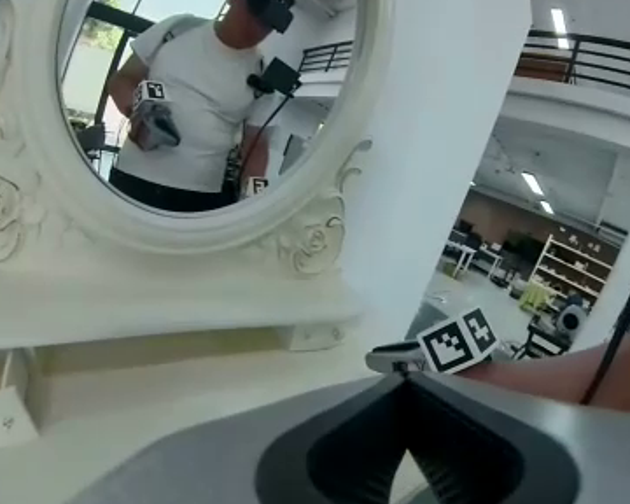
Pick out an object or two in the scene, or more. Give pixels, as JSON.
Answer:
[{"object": "mirror", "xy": [188, 69]}]

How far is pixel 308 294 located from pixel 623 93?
4.014 m

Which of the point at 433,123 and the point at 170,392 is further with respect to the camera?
the point at 433,123

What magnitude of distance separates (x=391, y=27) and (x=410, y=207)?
0.471 m

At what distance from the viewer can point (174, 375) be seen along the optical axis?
1.230 ft

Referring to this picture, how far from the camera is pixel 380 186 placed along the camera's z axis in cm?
61.2

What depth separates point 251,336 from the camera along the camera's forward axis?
1.668 feet

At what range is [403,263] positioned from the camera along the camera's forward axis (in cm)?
82.9

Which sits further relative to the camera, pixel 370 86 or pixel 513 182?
pixel 513 182

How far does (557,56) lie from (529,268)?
13.261ft

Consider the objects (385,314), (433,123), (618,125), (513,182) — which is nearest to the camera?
(433,123)

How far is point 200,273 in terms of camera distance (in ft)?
1.508

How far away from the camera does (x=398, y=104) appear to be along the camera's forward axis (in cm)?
52.7

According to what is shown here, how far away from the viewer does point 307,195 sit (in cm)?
49.2

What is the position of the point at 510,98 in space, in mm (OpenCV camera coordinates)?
(2216, -1907, 2303)

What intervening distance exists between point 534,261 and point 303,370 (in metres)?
5.776

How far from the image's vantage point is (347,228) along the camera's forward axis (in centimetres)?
60.3

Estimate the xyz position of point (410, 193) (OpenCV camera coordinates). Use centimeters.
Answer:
(26.3, -16.9, 69.8)
